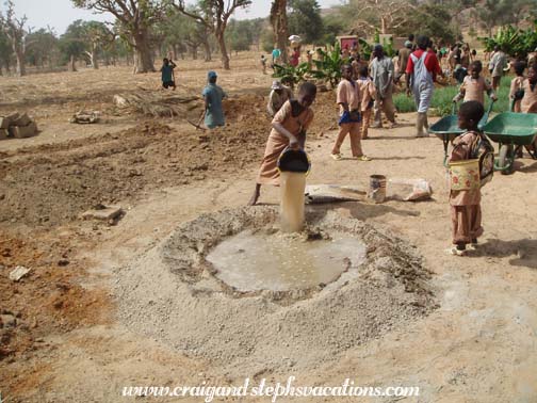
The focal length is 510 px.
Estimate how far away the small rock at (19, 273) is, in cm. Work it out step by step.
Opposite edges: (11, 280), (30, 268)
Physical size ≈ 20.3 cm
Size in pixels = √((30 − 11)² + (280 − 268)²) = 22 px
Distance = focal length × physical size ÷ size in pixels = 510 × 20.3 ÷ 22 = 470.6 cm
